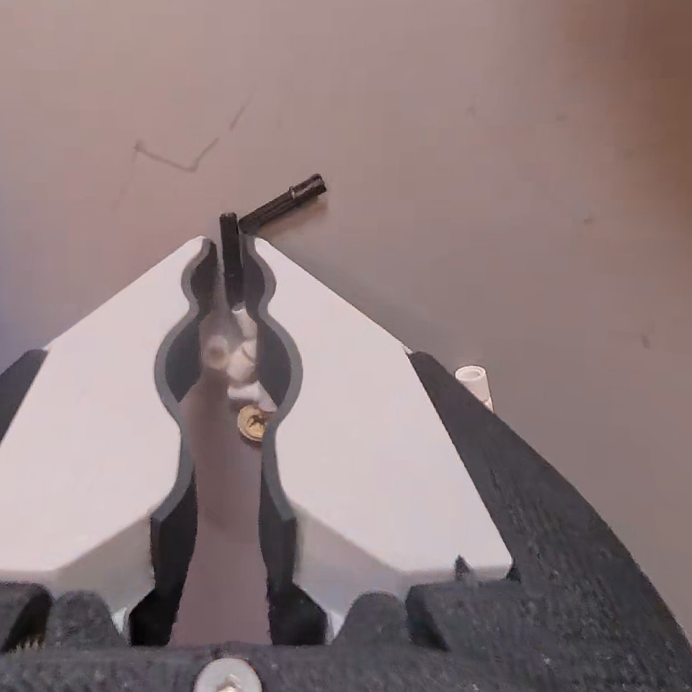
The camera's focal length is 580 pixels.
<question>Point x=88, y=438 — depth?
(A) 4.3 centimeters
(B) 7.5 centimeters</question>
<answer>B</answer>
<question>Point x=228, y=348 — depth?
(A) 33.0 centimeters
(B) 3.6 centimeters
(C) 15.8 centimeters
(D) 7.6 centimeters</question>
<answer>C</answer>
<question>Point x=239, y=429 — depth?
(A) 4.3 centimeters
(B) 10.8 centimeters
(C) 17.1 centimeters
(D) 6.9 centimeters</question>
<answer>C</answer>
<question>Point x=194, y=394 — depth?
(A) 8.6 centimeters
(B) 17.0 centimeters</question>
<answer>B</answer>
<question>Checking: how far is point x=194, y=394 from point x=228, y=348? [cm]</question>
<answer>2.2 centimeters</answer>
